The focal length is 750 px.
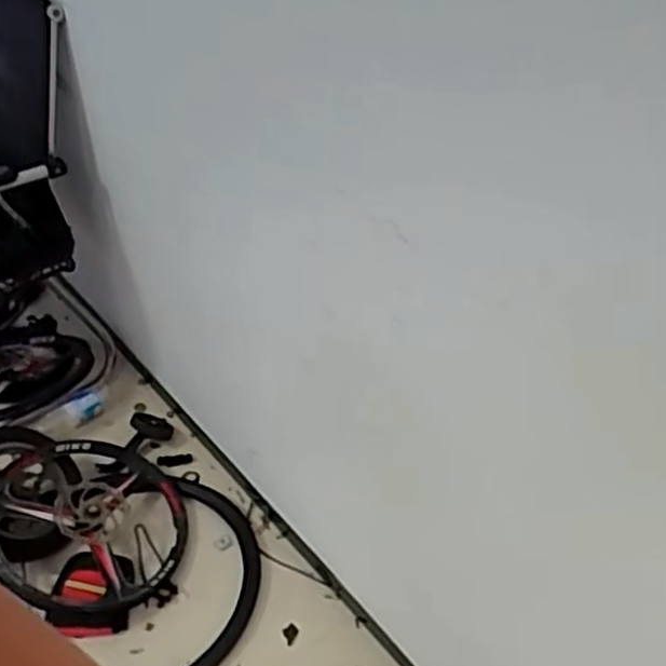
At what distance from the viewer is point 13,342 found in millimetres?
1917

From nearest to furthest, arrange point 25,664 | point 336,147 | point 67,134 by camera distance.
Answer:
point 25,664
point 336,147
point 67,134

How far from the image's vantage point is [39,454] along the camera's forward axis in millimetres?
1617

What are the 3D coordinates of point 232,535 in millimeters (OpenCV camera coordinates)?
(-223, 453, 1652)

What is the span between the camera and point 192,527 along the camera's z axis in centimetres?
164.9

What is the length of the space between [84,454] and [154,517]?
21.3 centimetres

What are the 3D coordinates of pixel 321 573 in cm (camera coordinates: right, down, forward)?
(-2.6, 52.1, 159.4)

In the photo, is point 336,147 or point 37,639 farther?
point 336,147

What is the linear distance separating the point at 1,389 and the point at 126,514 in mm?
498

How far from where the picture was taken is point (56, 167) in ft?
5.101

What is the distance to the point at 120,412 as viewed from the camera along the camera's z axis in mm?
1874

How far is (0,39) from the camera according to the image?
1.602 metres

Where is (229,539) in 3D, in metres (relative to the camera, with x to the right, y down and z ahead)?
(-0.229, 0.457, 1.641)

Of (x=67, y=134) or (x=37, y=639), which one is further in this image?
(x=67, y=134)

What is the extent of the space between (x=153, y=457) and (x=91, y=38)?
91.9 cm

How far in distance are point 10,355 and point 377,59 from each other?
1475 millimetres

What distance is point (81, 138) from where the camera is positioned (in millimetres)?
1561

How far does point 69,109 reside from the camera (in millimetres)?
1535

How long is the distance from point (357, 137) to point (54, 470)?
3.677 feet

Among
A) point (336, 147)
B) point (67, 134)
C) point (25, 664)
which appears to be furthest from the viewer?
point (67, 134)

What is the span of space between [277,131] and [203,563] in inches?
38.24

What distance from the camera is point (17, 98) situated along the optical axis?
5.444ft

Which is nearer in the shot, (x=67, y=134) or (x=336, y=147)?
(x=336, y=147)
